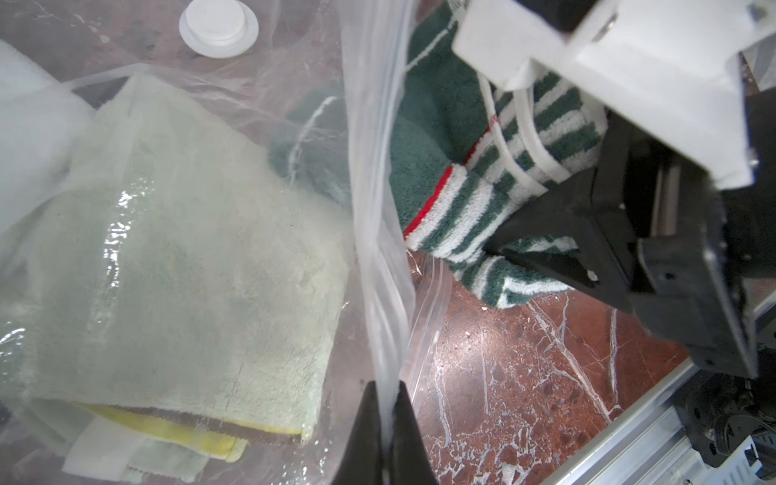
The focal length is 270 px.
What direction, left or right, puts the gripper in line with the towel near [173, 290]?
Left.

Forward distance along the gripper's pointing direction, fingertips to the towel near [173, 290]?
Approx. 6.0 centimetres.

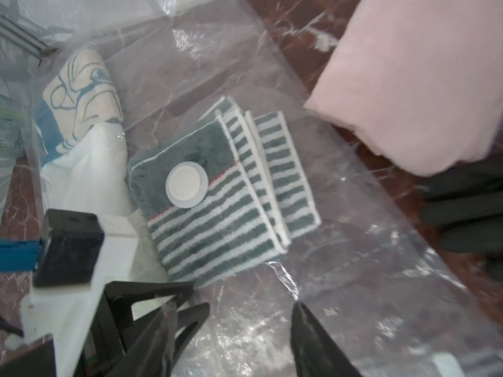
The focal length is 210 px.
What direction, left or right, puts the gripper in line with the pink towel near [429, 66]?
Right.

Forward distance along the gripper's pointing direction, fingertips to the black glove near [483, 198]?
Approx. 9.5 centimetres.

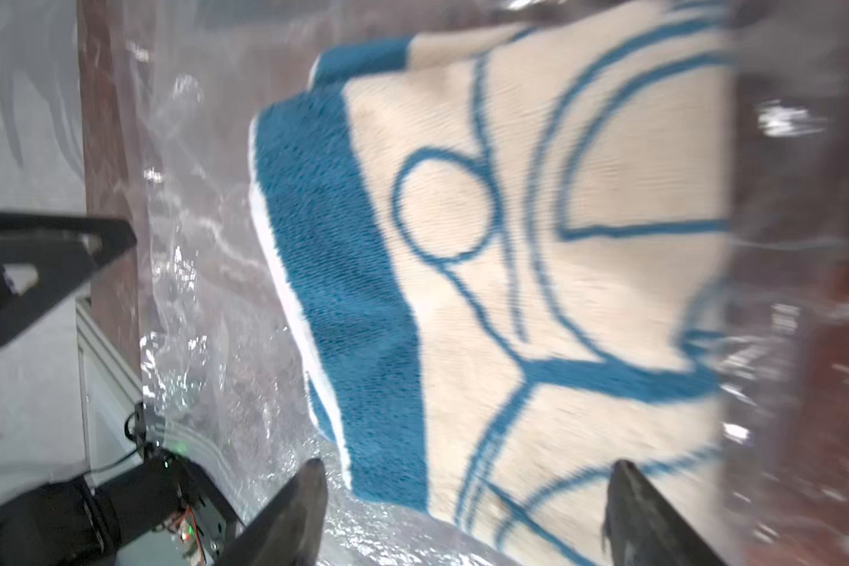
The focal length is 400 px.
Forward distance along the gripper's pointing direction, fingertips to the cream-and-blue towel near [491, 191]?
Approx. 7.8 centimetres.

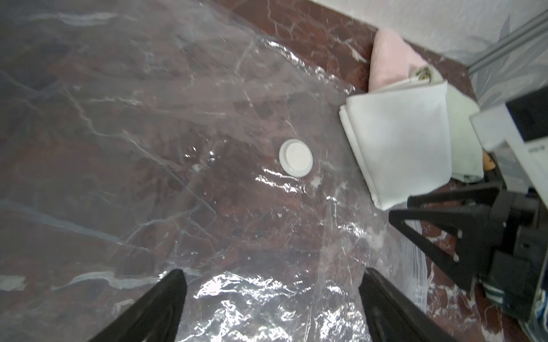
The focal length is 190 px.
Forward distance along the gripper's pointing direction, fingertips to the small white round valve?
Approx. 19.3 centimetres.

